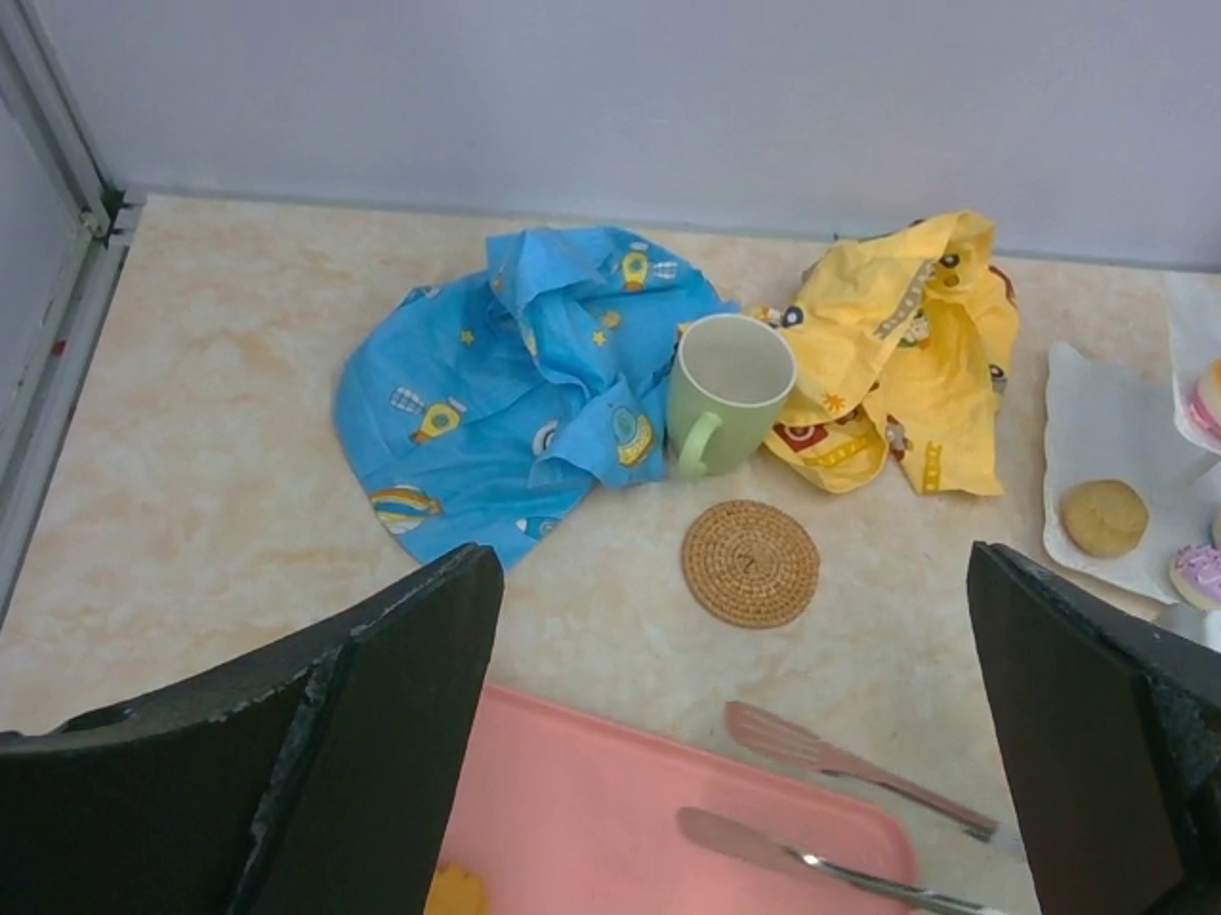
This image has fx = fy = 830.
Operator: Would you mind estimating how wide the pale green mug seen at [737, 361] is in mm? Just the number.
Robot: 80
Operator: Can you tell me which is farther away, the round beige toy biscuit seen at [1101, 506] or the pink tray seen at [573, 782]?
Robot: round beige toy biscuit
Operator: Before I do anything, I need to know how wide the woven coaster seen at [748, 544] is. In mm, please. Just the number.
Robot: 98
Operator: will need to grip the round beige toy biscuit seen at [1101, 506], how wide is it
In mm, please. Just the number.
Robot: 65
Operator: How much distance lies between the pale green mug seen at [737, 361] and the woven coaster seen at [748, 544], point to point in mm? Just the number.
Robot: 130
